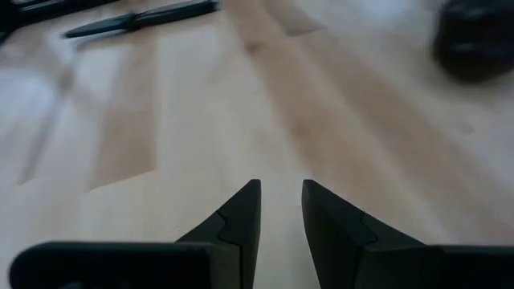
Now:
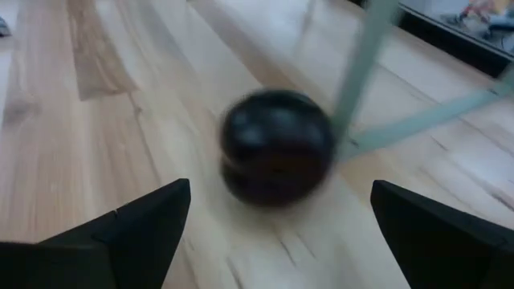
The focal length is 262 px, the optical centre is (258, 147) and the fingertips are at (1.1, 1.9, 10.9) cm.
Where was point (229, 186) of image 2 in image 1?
[442, 65]
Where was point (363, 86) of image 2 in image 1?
out of view
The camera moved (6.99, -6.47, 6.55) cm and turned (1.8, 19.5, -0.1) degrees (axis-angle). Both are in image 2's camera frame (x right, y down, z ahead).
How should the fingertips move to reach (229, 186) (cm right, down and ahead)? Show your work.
In image 1: (442, 65)
Lens distortion: small
Corrected for the turn = (442, 65) rotated by (-1.8, -19.5, 0.1) degrees = (330, 86)
Parallax in x = 330 - 229 = 101 px
Pixels from centre = 330 - 258 = 72 px
Depth = (focal length × move right - pixels from centre × move ahead) / parallax = (262 × 6.99 - 72 × 6.55) / 101 = (1831.38 - 471.6) / 101 = 1359.78 / 101 = 13.5 cm
Right of the camera = (x - centre x) × depth / focal length = (229 - 258) × 13.5 / 262 = -1.5 cm
Down from the camera = (y - centre y) × depth / focal length = (186 - 147) × 13.5 / 262 = 2.0 cm
From the fingertips = (right, down, depth) - fingertips = (-1.5, 2.0, 13.5) - (1.1, 1.9, 10.9) = (-2.6, 0.1, 2.6) cm
Between the fingers? no
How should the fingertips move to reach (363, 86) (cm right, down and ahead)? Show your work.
In image 1: out of view, so can't triangulate
Depth ≈ 12.6 cm
Right of the camera = (x - centre x) × depth / focal length = (363 - 258) × 12.6 / 262 = 5.0 cm
Down from the camera = (y - centre y) × depth / focal length = (86 - 147) × 12.6 / 262 = -2.9 cm
From the fingertips = (right, down, depth) - fingertips = (5.0, -2.9, 12.6) - (1.1, 1.9, 10.9) = (3.9, -4.8, 1.7) cm
Between the fingers? no
